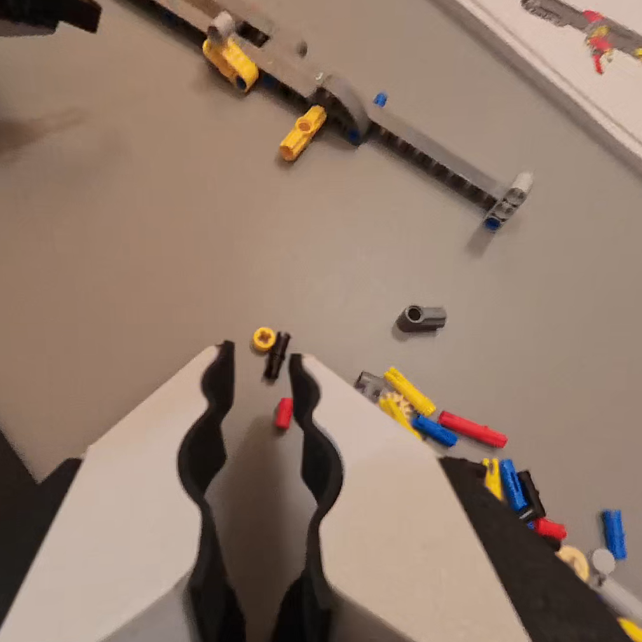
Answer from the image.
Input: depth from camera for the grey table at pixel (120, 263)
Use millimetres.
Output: around 179 millimetres
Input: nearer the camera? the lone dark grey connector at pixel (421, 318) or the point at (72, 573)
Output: the point at (72, 573)
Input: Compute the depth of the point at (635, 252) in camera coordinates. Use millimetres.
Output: around 228 millimetres
